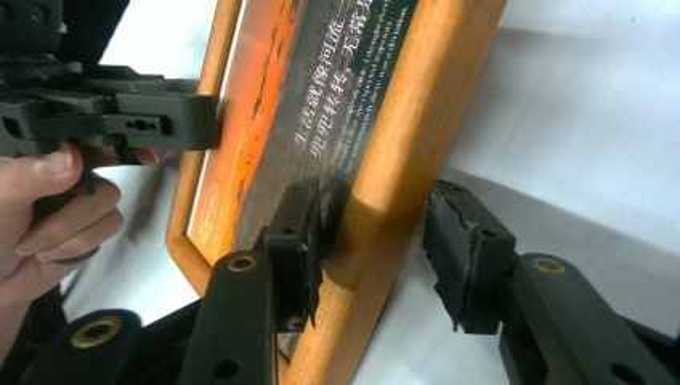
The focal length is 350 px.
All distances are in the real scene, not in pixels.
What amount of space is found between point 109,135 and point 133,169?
140 mm

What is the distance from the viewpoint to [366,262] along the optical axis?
8.9 cm

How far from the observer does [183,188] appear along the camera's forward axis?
0.18 metres

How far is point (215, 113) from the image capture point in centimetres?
16.1

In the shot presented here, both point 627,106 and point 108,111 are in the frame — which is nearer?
point 627,106

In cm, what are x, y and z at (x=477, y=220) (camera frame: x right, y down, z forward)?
(2.9, 0.6, 7.4)

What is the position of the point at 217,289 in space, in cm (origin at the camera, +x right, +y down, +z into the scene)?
(-2.2, 1.7, 6.3)

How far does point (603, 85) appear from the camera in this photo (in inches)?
4.01

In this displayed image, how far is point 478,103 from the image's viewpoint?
4.89 inches

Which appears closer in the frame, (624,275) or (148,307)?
(624,275)

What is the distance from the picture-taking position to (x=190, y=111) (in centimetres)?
15.1

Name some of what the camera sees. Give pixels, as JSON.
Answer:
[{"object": "rail", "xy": [401, 183]}]

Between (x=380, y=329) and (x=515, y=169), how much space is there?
0.07 metres

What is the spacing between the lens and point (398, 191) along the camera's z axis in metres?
0.09

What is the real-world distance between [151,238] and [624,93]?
26.2 cm

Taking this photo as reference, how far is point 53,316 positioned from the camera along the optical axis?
287mm

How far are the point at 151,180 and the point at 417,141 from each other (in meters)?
0.24
